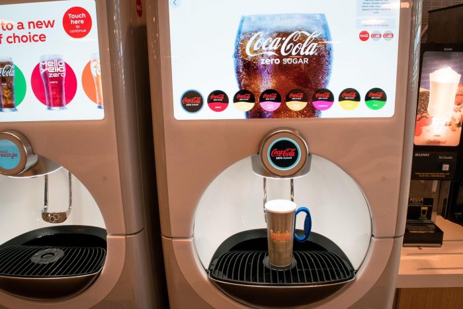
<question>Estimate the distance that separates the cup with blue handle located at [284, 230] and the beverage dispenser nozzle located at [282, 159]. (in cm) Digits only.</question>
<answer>20</answer>
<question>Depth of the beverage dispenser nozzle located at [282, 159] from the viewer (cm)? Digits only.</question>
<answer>117</answer>
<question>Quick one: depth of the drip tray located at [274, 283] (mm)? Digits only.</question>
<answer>1215</answer>
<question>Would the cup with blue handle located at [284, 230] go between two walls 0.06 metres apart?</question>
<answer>No.</answer>
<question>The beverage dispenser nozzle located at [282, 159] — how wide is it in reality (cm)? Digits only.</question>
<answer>14</answer>
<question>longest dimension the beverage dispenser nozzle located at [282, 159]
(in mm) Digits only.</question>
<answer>232</answer>
